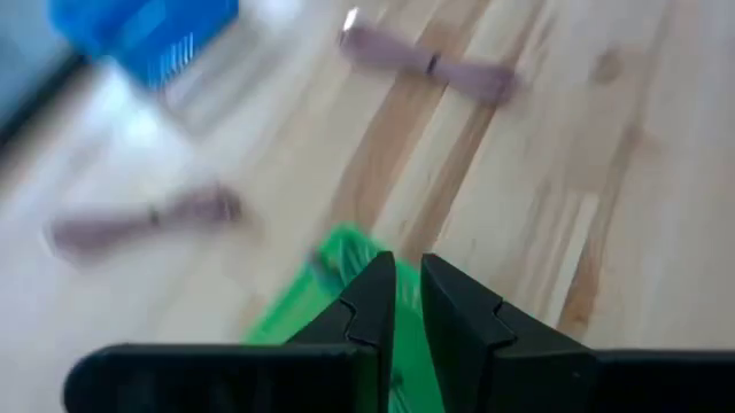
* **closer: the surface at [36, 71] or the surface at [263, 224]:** The surface at [263, 224].
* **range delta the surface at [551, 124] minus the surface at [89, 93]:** -7.3cm.
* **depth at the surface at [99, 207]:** 29.9cm.
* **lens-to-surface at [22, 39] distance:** 38.0cm.
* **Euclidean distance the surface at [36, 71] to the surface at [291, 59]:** 25.9cm.
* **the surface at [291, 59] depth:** 33.7cm.
